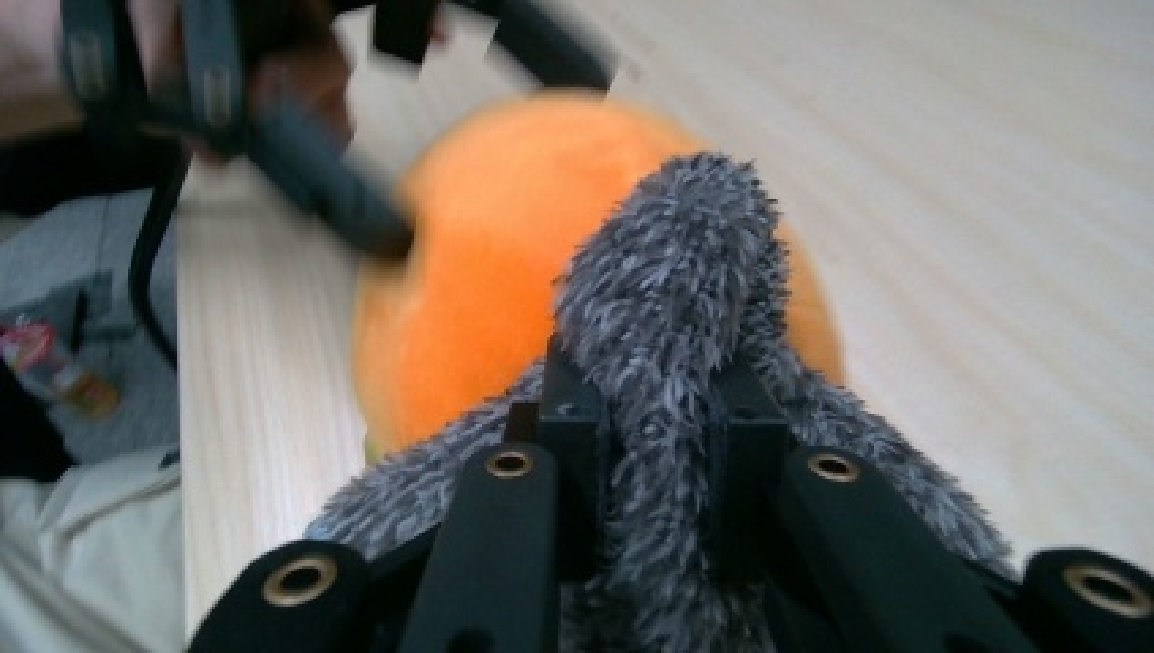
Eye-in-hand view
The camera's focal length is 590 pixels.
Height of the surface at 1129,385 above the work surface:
0.000 m
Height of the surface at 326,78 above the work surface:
0.090 m
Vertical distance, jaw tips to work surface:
0.086 m
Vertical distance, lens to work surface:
0.177 m
